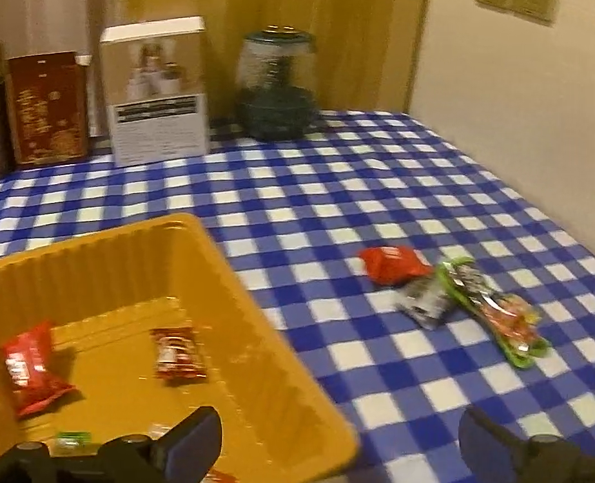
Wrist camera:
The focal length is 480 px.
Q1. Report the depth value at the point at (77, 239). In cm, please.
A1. 37.2 centimetres.

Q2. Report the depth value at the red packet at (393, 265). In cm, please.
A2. 43.3 centimetres.

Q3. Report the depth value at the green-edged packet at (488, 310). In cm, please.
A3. 37.5 centimetres.

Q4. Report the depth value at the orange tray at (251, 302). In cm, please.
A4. 31.7 centimetres.

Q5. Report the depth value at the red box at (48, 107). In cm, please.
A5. 59.1 centimetres.

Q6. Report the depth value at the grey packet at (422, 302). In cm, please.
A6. 39.3 centimetres.

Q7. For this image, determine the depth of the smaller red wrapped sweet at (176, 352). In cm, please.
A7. 33.6 centimetres.

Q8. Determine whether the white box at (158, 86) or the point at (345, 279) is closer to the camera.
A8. The point at (345, 279).

